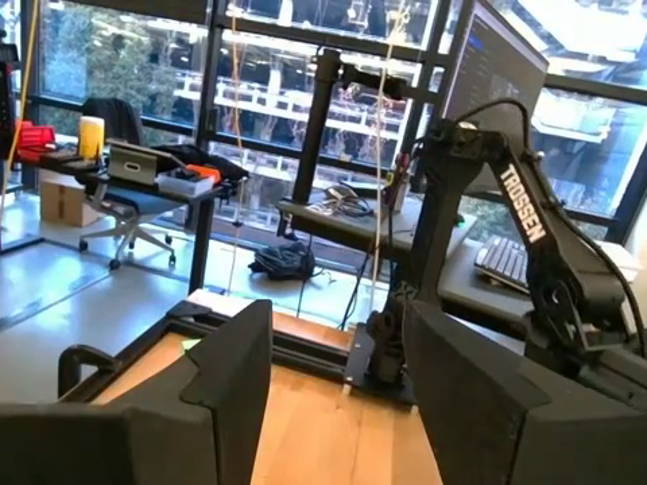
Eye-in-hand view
### Which object has the greater depth, the spot at pixel [468, 27] or the spot at pixel [293, 249]? Tell me briefly.
The spot at pixel [293, 249] is more distant.

### How far do you reckon the spot at pixel [293, 249] is from the spot at pixel [146, 191]? Tell me briefly.
Roughly 1.39m in a straight line.

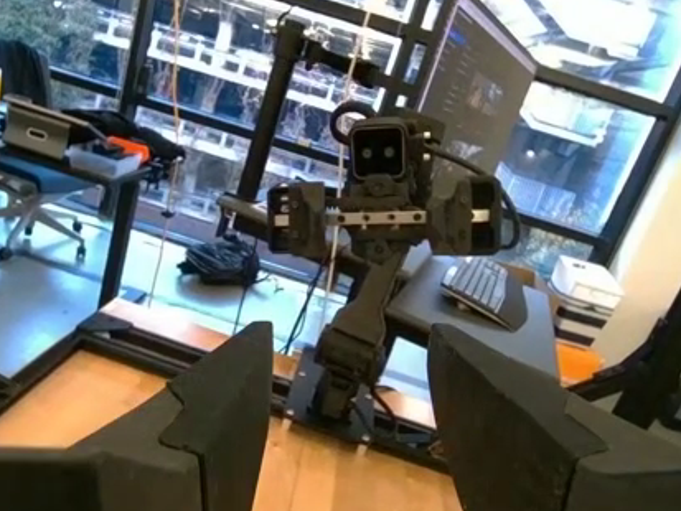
### Which object has the greater depth, the spot at pixel [665, 65] or the spot at pixel [460, 264]? Tell me briefly.
The spot at pixel [665, 65] is more distant.

### How far do you reckon the spot at pixel [665, 65] is from the spot at pixel [622, 122]? Tell me briefly.
Roughly 0.39m in a straight line.

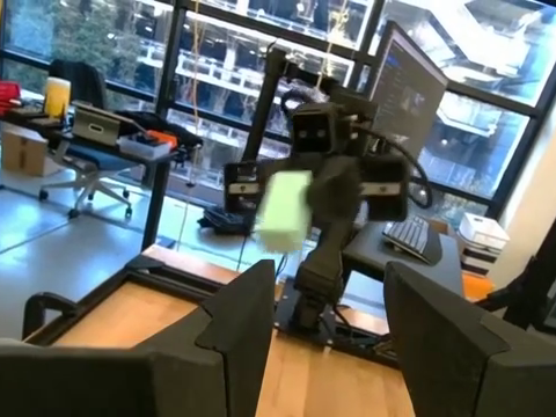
### Which object has the greater depth, the spot at pixel [202, 205] or the spot at pixel [350, 307]? Tell me briefly.
The spot at pixel [202, 205] is more distant.

### How far do you reckon the spot at pixel [350, 307] is from the spot at pixel [213, 270]? Tell me briefly.
Roughly 0.33m in a straight line.

